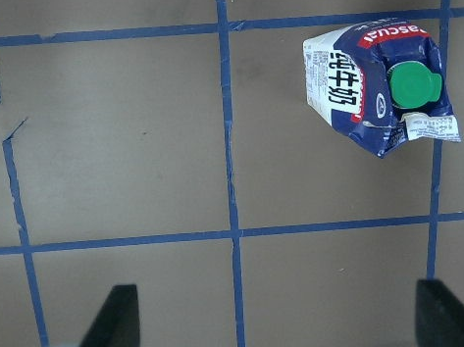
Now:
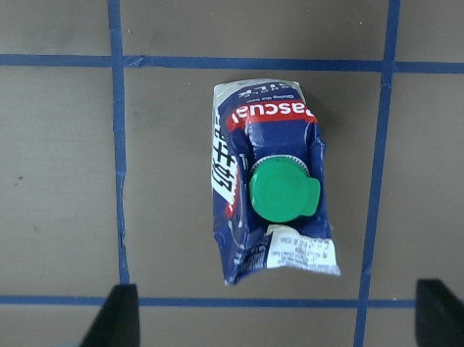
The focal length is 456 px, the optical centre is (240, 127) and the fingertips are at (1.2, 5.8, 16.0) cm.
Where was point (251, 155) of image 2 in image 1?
[386, 63]
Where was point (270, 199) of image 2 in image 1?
[406, 92]
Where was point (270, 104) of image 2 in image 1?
[391, 28]
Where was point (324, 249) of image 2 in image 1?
[449, 123]
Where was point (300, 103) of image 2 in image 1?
[413, 25]
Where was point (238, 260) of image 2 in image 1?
[387, 137]
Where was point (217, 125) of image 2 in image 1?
[333, 59]
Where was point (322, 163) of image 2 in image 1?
[440, 62]
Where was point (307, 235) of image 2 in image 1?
[434, 116]
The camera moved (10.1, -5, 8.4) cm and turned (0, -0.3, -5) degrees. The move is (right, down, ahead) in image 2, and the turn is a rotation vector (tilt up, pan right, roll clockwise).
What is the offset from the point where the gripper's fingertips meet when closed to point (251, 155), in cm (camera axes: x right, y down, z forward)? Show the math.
Same point in image 1: (386, 63)
Lens distortion: small
Corrected for the turn = (386, 63) rotated by (0, 0.3, 5) degrees = (394, 76)
Parallax in x = 394 - 251 = 143 px
Pixels from centre = 394 - 240 = 154 px
Depth = (focal length * move right - pixels from centre * move ahead) / parallax = (456 * 10.1 - 154 * 8.4) / 143 = (4605.6 - 1293.6) / 143 = 3312 / 143 = 23.2 cm
Right of the camera = (x - centre x) * depth / focal length = (251 - 240) * 23.2 / 456 = 0.6 cm
Down from the camera = (y - centre y) * depth / focal length = (155 - 127) * 23.2 / 456 = 1.4 cm
From the fingertips = (right, down, depth) - fingertips = (0.6, 1.4, 23.2) - (1.2, 5.8, 16.0) = (-0.6, -4.4, 7.2) cm
Would the fingertips close on that exact spot? no
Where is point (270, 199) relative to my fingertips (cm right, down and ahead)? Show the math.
Same point in image 1: (406, 92)
Lens distortion: small
Corrected for the turn = (406, 92) rotated by (0, 0.3, 5) degrees = (411, 107)
Parallax in x = 411 - 270 = 141 px
Pixels from centre = 411 - 240 = 171 px
Depth = (focal length * move right - pixels from centre * move ahead) / parallax = (456 * 10.1 - 171 * 8.4) / 141 = (4605.6 - 1436.4) / 141 = 3169.2 / 141 = 22.5 cm
Right of the camera = (x - centre x) * depth / focal length = (270 - 240) * 22.5 / 456 = 1.5 cm
Down from the camera = (y - centre y) * depth / focal length = (199 - 127) * 22.5 / 456 = 3.6 cm
From the fingertips = (right, down, depth) - fingertips = (1.5, 3.6, 22.5) - (1.2, 5.8, 16.0) = (0.3, -2.2, 6.5) cm
Would the fingertips close on that exact spot? no
